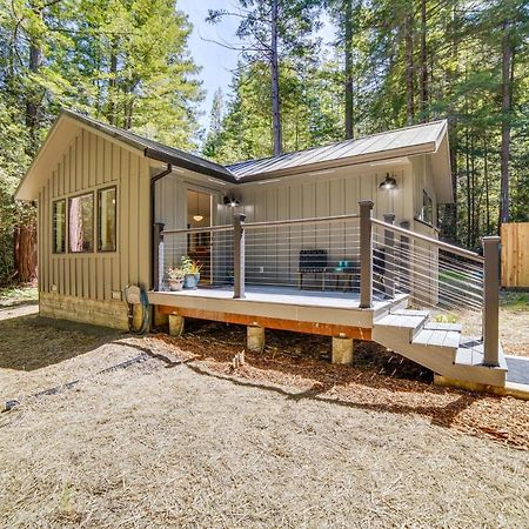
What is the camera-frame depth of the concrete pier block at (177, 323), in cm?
521.1
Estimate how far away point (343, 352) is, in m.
3.815
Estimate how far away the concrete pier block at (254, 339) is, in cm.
443.4
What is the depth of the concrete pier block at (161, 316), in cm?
542.2
